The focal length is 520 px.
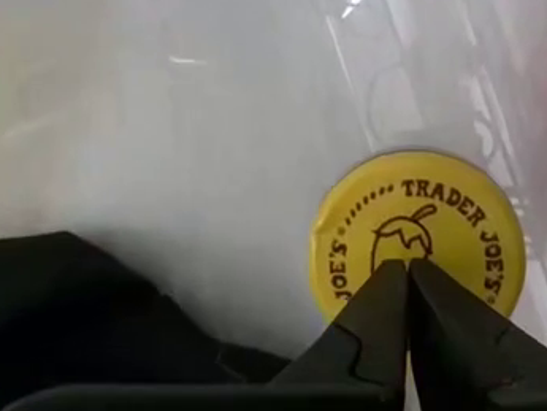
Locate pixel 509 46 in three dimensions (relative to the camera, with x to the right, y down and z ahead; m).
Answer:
(0.103, -0.070, 0.210)

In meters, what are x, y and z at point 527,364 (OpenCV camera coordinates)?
(0.031, 0.019, 0.058)

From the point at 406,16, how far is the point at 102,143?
0.156m

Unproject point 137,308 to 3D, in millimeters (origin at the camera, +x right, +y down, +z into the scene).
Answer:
(-58, 45, 237)

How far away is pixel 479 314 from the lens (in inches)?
2.87

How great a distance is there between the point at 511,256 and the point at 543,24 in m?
0.146

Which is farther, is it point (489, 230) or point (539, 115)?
point (539, 115)

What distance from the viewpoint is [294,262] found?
24.6 centimetres

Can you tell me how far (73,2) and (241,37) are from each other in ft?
0.275

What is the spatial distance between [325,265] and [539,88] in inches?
5.97

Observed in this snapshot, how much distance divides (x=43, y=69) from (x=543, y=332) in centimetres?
26.8

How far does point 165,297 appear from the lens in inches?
9.78

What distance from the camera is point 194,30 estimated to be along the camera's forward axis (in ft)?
0.809

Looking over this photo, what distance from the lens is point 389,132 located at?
22.8cm

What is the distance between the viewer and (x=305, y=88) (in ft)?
0.773

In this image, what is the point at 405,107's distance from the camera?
225 millimetres

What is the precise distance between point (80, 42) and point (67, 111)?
0.034 metres

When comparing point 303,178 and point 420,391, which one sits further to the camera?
point 303,178

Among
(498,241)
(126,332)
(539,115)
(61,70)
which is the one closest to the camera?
(498,241)

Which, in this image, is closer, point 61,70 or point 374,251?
point 374,251

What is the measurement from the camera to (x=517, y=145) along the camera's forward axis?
0.213 metres

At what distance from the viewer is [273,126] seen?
0.241 meters

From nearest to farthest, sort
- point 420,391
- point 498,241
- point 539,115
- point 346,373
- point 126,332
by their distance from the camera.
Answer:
point 346,373, point 420,391, point 498,241, point 539,115, point 126,332
